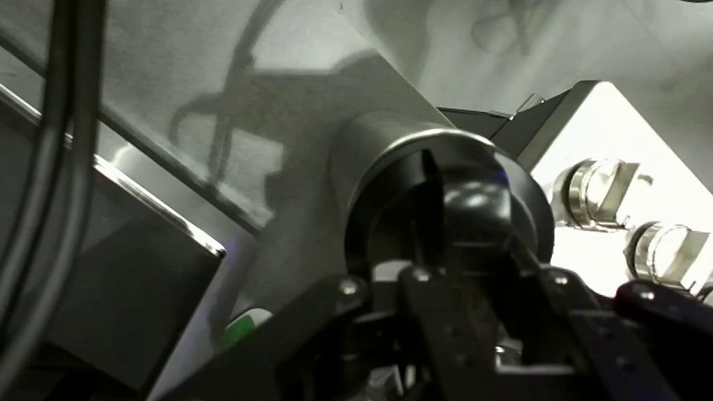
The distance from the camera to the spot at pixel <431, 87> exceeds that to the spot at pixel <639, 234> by 99.2 cm.
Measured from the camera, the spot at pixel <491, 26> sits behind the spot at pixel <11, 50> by 97.0 cm.
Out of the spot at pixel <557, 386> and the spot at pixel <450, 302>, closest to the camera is the spot at pixel <557, 386>.
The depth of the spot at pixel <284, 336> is 10.2 cm.
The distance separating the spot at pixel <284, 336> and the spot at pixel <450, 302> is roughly 3.8 cm.
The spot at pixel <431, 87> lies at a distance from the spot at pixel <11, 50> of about 110.2 cm.
